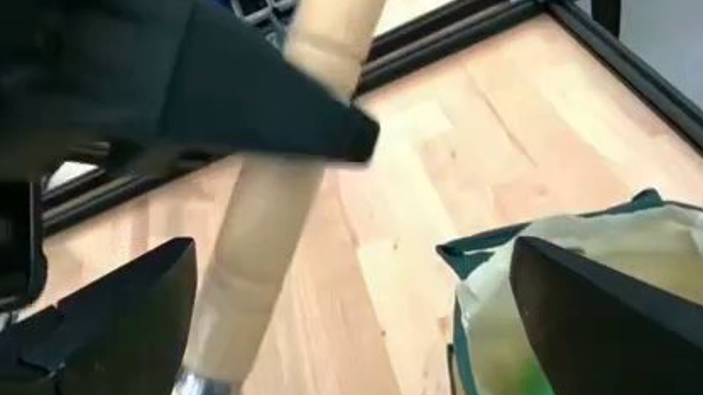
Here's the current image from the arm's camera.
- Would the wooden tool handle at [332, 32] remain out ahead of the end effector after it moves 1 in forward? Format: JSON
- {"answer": false}
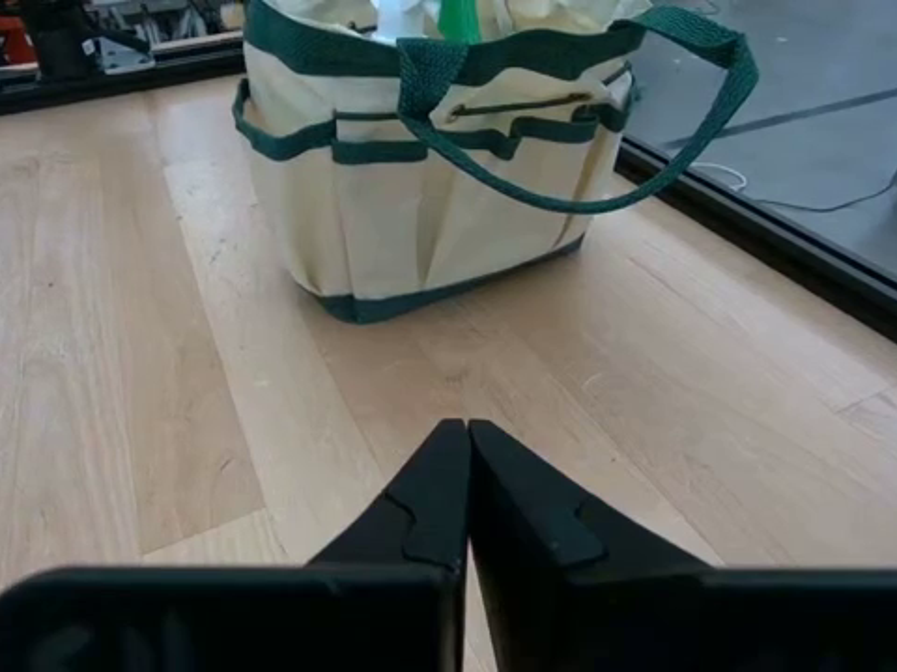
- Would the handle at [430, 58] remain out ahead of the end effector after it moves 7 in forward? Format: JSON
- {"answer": false}
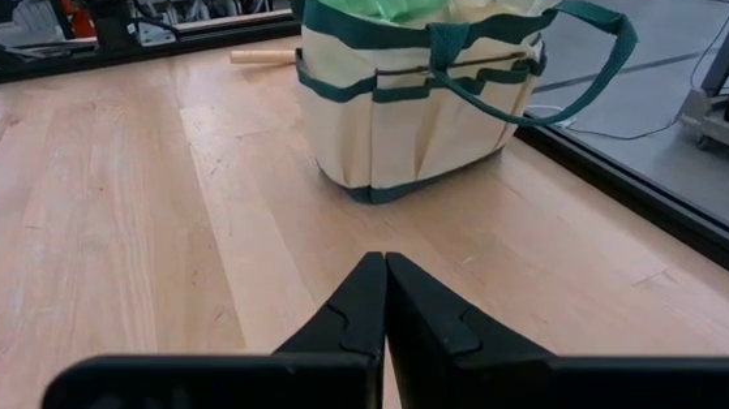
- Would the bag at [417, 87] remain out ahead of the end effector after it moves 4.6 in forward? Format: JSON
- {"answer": true}
